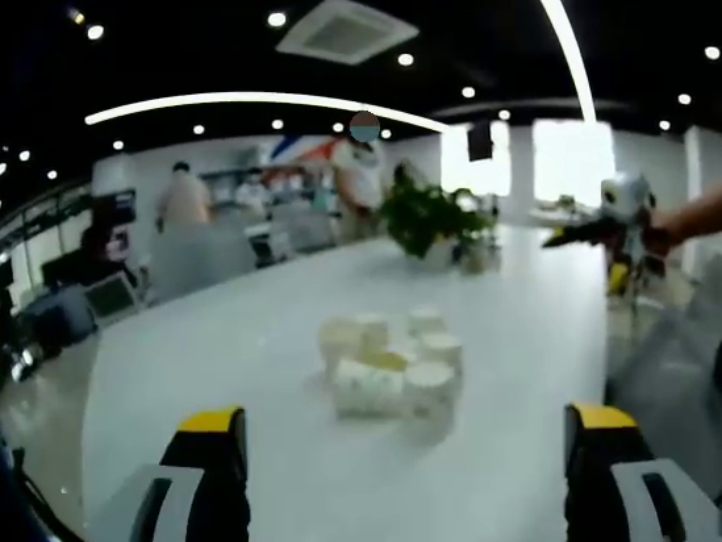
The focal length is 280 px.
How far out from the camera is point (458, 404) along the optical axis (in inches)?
12.76

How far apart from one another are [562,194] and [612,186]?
14.607 feet

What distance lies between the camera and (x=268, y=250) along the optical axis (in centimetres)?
273.5

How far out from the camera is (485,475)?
0.209 meters

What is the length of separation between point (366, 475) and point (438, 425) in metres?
0.099

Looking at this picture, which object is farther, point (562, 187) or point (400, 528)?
point (562, 187)

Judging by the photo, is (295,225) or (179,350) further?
(295,225)

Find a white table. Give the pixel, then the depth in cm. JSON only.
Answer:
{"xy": [211, 362], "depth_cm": 48.2}

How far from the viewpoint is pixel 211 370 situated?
0.454 meters

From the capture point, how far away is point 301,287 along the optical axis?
88.4 centimetres

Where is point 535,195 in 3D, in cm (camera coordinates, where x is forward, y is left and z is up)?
(419.6, -308.4, 143.3)

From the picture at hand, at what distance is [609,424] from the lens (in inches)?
2.24

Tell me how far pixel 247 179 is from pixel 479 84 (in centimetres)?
415.9

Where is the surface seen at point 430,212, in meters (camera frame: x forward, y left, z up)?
(0.784, -0.199, 0.172)

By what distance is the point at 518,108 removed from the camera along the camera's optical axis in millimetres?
3690

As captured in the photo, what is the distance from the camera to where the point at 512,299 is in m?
0.623

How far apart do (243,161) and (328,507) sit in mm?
5288

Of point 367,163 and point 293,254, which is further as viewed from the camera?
point 293,254
